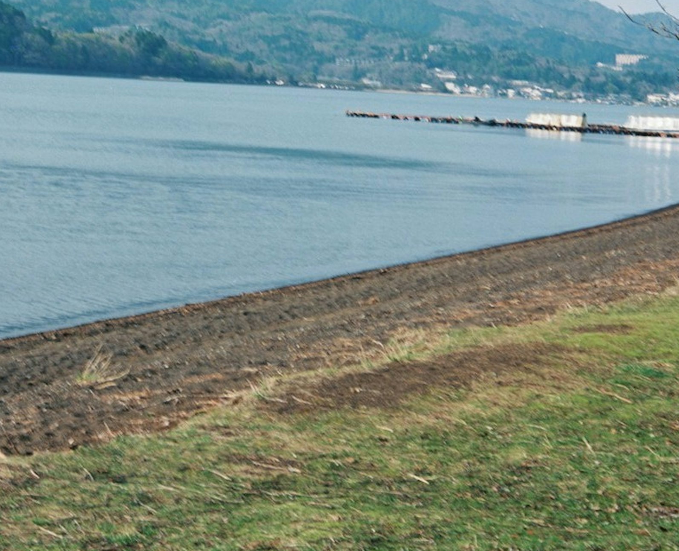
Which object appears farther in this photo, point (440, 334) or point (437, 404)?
point (440, 334)

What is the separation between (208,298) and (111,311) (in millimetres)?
2722

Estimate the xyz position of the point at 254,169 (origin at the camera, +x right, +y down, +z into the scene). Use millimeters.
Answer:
(-4704, -5782, 66597)

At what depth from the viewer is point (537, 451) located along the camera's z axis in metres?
8.94

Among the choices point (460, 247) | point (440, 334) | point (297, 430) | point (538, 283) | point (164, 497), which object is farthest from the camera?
point (460, 247)

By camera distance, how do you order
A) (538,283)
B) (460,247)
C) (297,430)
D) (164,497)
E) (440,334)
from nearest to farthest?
1. (164,497)
2. (297,430)
3. (440,334)
4. (538,283)
5. (460,247)

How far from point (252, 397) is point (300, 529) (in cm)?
420

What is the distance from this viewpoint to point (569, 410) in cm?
1023

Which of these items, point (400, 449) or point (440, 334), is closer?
point (400, 449)

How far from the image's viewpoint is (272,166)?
70024 mm

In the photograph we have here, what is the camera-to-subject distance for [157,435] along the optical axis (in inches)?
386

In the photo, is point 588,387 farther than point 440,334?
No

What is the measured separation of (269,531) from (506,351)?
6.21m

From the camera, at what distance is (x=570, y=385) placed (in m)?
11.2

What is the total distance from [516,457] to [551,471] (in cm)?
42

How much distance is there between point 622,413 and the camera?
398 inches

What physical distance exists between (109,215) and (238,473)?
34.3 m

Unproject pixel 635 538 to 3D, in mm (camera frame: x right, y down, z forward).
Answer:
(1524, 1355, 6903)

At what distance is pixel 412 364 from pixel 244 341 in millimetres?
7482

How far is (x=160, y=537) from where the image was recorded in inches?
278

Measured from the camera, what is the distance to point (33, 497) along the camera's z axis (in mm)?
7920

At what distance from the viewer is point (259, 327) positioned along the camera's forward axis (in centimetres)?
2175

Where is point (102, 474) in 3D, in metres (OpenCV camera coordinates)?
(-1.65, 1.37, 8.50)
